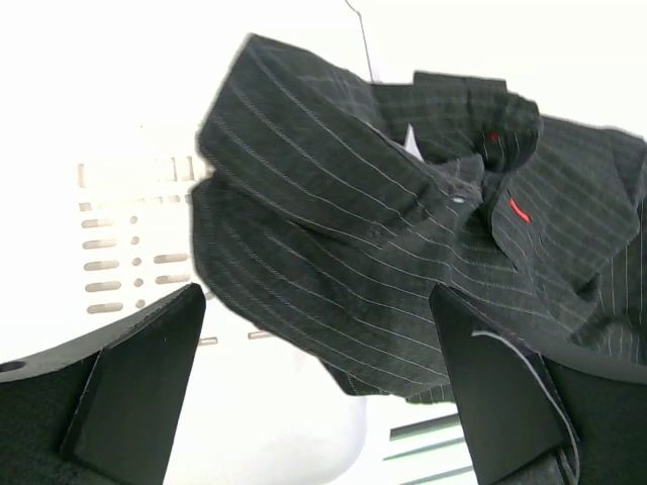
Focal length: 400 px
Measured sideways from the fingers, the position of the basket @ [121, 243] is 0.176 metres left.
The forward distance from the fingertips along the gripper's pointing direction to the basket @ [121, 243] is 0.140 metres.
